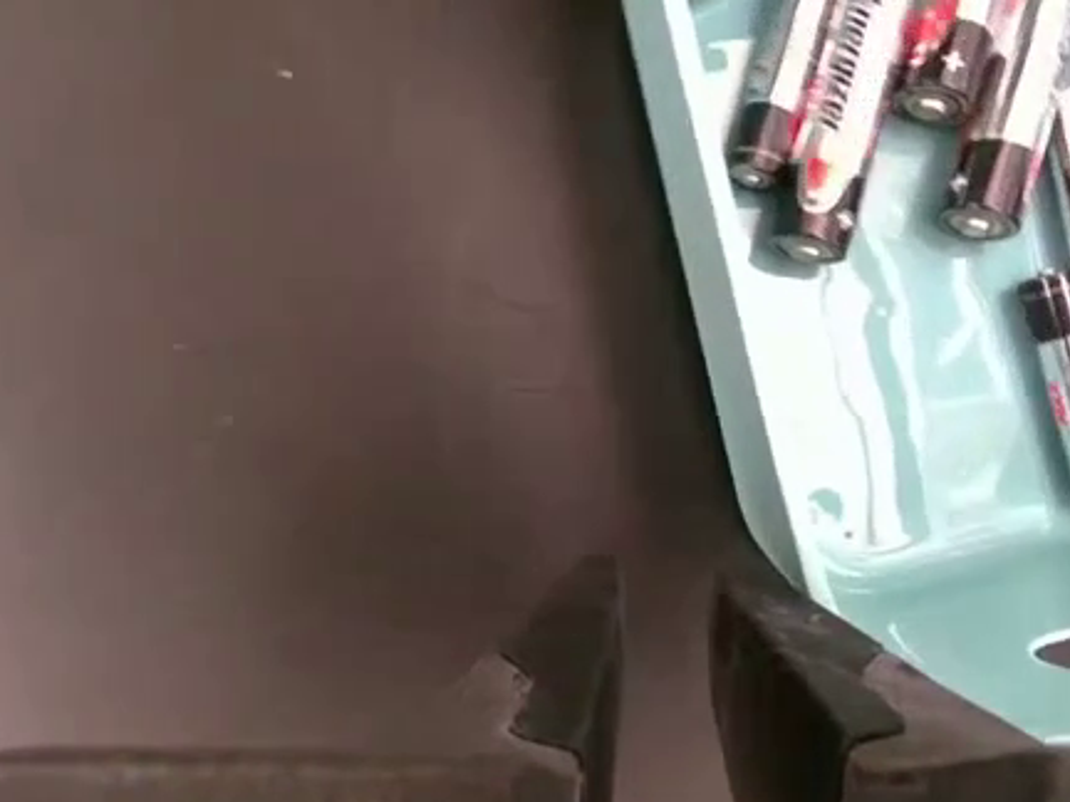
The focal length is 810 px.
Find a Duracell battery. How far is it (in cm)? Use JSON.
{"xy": [1006, 139], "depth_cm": 14.1}
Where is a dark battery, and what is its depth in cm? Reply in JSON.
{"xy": [813, 231], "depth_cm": 13.9}
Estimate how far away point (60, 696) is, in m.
0.146
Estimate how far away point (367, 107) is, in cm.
14.9
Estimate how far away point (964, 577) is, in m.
0.147
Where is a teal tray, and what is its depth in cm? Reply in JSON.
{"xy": [912, 518], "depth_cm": 14.8}
